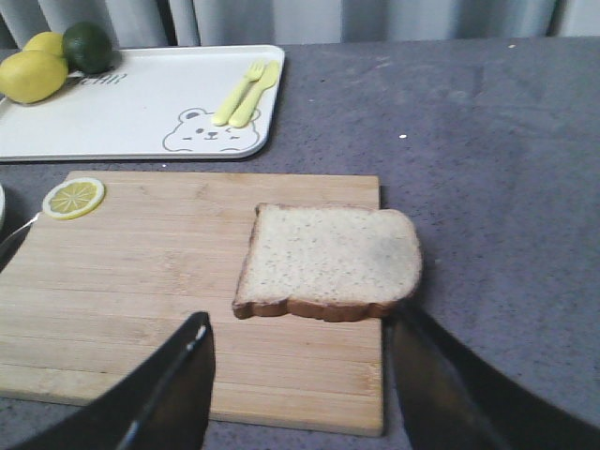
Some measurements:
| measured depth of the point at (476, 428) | 6.4 cm |
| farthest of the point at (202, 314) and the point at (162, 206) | The point at (162, 206) |
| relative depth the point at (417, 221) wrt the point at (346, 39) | -30.2 cm |
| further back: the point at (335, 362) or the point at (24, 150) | The point at (24, 150) |
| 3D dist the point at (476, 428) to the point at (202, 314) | 6.6 cm |
